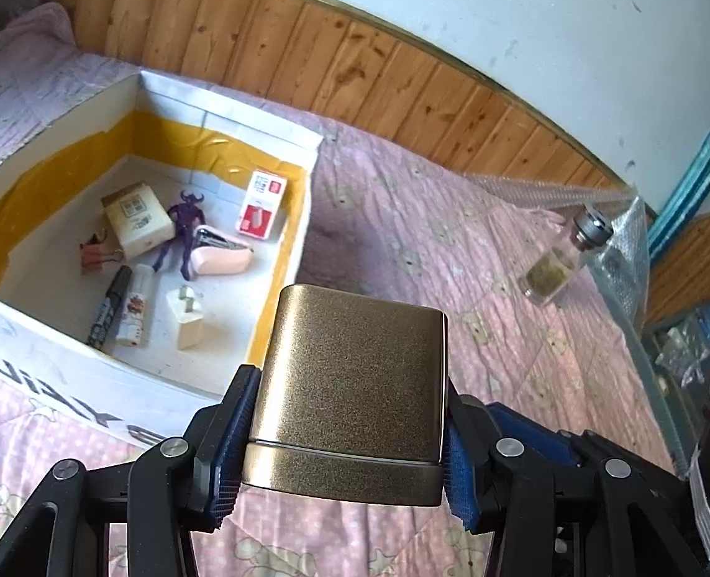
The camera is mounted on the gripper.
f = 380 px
- depth of the point at x=142, y=564
Use centimetres. Reply in plain English.
- Somewhere near 4.3 centimetres.
- Which is more close to camera, the point at x=310, y=87 or the point at x=232, y=211? Reply in plain English.
- the point at x=232, y=211
- If you measured straight from the point at x=378, y=64 to the point at x=91, y=53 with a ruler, what would you get? Use centimetres. Reply in plain English.
- Estimated: 57.3 centimetres.
- Is the separation between the point at x=378, y=64 and the camera under 40 centimetres?
- no
- quick check: the point at x=276, y=163 or the point at x=91, y=53 closer to cam? Reply in plain English.
- It's the point at x=276, y=163.
- please estimate depth for the point at x=168, y=481
Use centimetres. Reply in plain English.
- Its depth is about 6.4 centimetres.
- Tell me how far it is between the point at x=310, y=87 and the point at x=232, y=211. Use centimetres. Reply in plain English.
- Approximately 38.3 centimetres.
